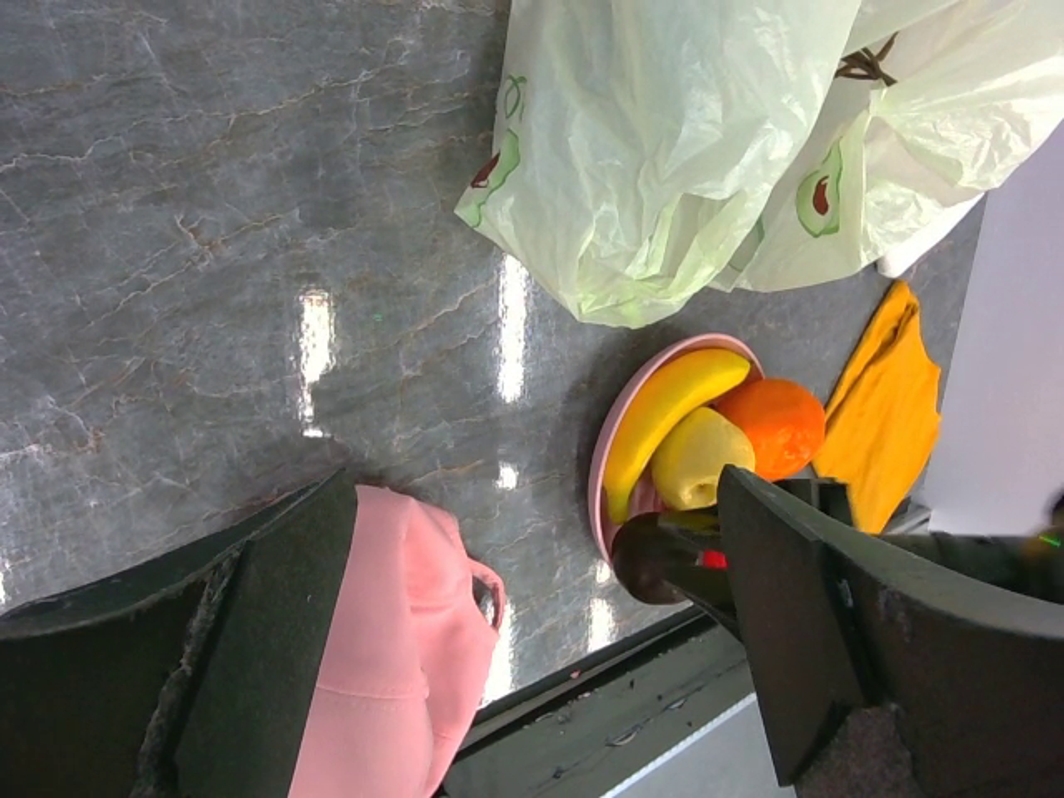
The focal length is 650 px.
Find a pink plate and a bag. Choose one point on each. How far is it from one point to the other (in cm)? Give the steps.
Pink plate: pixel (644, 497), depth ~ 46.5 cm
Bag: pixel (652, 120), depth ~ 28.3 cm
Gap in the image plane ~ 19.3 cm
Depth gap = 46.5 - 28.3 = 18.2 cm
Straight-line distance = sqrt(gap in the image plane**2 + depth gap**2) = sqrt(19.3**2 + 18.2**2) = 26.5 cm
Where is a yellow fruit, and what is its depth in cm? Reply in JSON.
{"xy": [695, 378], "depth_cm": 45.2}
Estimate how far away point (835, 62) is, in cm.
28.2
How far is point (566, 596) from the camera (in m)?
0.474
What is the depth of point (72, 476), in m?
0.263
